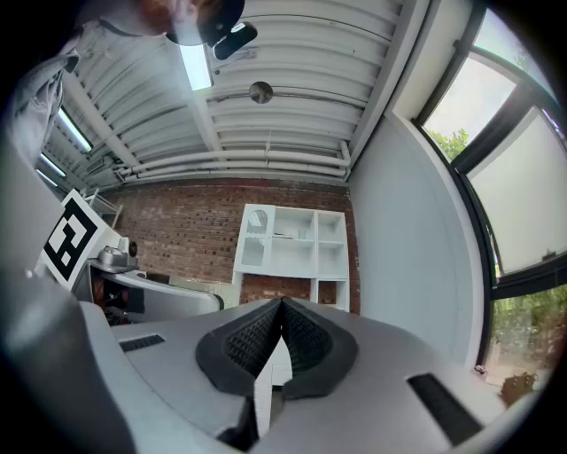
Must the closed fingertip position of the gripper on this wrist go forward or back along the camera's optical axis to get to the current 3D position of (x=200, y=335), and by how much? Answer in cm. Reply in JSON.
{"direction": "back", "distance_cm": 5.9}

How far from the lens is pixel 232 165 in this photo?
4.970ft

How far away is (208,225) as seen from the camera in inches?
59.07

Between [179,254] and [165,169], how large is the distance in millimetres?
1297

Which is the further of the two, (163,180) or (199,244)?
(163,180)

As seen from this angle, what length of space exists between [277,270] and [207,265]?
0.779 metres

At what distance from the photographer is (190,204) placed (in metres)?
1.604

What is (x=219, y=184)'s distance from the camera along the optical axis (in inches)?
68.03

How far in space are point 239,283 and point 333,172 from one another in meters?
1.622

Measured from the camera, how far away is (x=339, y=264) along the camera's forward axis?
121.9cm

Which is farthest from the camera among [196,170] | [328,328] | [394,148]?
[196,170]

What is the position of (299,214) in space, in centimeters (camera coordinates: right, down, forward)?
(15.9, -15.8, 134.6)

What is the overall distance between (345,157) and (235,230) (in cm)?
157.4

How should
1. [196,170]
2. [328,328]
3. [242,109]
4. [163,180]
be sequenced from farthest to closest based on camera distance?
[163,180] → [196,170] → [242,109] → [328,328]

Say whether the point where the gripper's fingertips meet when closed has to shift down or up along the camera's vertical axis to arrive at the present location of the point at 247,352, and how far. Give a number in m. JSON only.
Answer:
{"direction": "down", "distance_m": 0.018}

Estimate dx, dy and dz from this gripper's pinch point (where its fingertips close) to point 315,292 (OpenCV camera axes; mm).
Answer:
(266, 459, 919)

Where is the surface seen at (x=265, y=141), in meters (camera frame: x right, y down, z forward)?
(-0.250, -1.167, 1.573)

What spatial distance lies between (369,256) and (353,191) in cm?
90.9

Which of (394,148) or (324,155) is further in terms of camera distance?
(324,155)

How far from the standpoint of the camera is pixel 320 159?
4.461 feet

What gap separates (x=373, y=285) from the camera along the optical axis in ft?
3.609

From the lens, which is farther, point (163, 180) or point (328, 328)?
point (163, 180)

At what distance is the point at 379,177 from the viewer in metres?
1.114

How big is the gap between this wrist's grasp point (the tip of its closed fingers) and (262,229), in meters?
1.087

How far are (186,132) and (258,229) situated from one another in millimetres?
1740

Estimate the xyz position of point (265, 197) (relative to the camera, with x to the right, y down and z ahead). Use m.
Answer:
(-0.242, -0.414, 1.670)

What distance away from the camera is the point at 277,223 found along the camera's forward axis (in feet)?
4.763
